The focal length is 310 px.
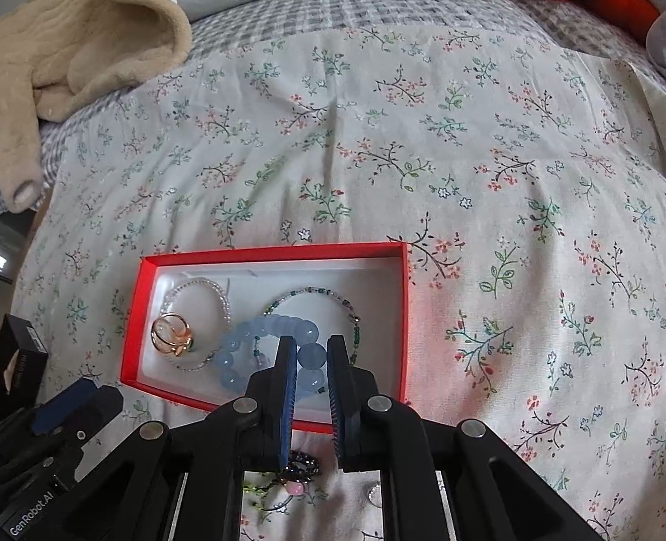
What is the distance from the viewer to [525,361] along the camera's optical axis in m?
0.161

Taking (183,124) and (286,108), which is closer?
(286,108)

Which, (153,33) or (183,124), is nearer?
(183,124)

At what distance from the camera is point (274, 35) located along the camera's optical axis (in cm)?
31.0

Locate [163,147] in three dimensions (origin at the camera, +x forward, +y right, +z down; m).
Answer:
(0.347, -0.230, -0.169)

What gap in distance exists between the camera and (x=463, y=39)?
0.839ft

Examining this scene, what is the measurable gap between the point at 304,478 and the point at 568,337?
0.199 meters

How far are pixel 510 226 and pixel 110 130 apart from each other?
1.868 ft

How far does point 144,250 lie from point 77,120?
1.585 feet

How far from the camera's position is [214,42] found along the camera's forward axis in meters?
0.345

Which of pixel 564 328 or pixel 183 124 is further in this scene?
pixel 183 124

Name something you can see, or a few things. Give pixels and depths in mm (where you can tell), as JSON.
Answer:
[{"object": "pale blue bead bracelet", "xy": [267, 335]}, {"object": "green bead bracelet", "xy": [308, 290]}, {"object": "gold ring", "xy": [170, 335]}, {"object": "red box", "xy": [133, 326], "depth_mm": 179}, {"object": "beige blanket", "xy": [62, 31]}, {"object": "clear bead bracelet", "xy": [195, 286]}]

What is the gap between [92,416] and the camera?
0.112 m

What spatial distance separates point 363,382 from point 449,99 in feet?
1.009

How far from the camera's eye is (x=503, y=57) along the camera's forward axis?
0.247m

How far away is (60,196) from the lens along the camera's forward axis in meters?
0.385

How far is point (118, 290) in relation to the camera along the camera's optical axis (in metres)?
0.251

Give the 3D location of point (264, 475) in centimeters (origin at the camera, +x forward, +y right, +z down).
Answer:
(17.4, -4.5, 14.3)
